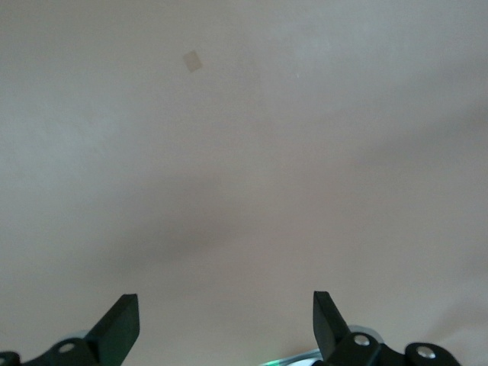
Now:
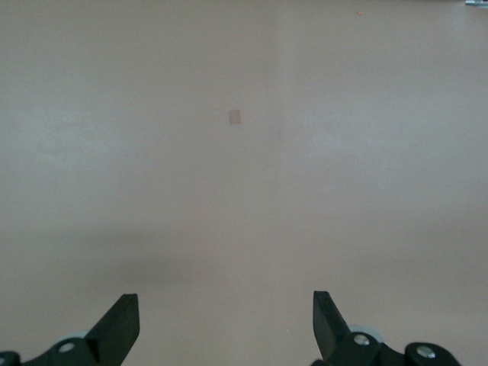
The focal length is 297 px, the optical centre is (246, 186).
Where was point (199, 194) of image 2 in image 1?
[187, 165]
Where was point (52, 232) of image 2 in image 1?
[59, 255]
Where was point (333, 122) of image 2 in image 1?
[314, 21]
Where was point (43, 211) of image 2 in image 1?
[40, 238]
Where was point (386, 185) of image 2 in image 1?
[402, 78]
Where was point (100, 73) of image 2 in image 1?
[18, 67]
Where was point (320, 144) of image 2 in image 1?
[306, 56]
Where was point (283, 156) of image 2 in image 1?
[266, 88]
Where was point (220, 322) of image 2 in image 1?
[260, 284]
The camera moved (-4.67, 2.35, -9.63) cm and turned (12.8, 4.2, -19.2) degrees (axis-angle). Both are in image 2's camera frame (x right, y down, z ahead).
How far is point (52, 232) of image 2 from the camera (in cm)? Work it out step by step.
In image 1: (59, 255)
Lens distortion: small
With the camera's turn undone = (59, 255) rotated by (-12.8, -4.2, 19.2) degrees = (-10, 255)
Parallax in x = -10 - 52 = -62 px
Pixels from centre = -10 - 246 = -256 px
Depth = (focal length * move right - pixels from centre * move ahead) / parallax = (297 * (-4.67) - (-256) * (-9.63)) / (-62) = (-1386.99 - 2465.28) / (-62) = -3852.27 / (-62) = 62.1 cm
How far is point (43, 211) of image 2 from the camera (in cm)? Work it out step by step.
In image 1: (40, 238)
Lens distortion: small
With the camera's turn undone = (40, 238) rotated by (-12.8, -4.2, 19.2) degrees = (-21, 230)
Parallax in x = -21 - 43 = -64 px
Pixels from centre = -21 - 246 = -267 px
Depth = (focal length * move right - pixels from centre * move ahead) / parallax = (297 * (-4.67) - (-267) * (-9.63)) / (-64) = (-1386.99 - 2571.21) / (-64) = -3958.2 / (-64) = 61.8 cm
